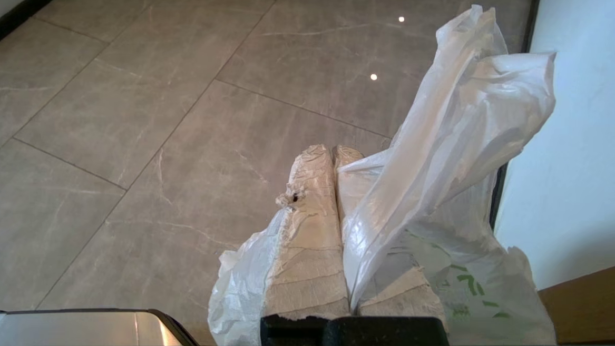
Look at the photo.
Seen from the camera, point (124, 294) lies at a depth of 71 cm.
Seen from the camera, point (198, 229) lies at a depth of 78 cm.
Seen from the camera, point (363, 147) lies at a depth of 89 cm.
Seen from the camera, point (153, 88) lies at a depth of 100 cm.
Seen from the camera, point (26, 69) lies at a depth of 106 cm.
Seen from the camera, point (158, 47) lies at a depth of 109 cm.
